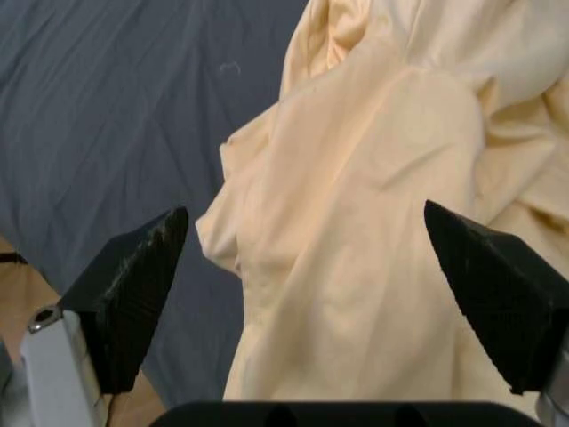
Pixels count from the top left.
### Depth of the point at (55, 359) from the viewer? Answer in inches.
2.4 in

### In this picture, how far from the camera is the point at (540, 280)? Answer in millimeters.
75 mm

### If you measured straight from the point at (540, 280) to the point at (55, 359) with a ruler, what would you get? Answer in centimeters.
11.8 cm

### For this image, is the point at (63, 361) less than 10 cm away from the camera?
Yes

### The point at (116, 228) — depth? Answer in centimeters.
33.0 cm

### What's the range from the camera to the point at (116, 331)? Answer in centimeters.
7.4 cm

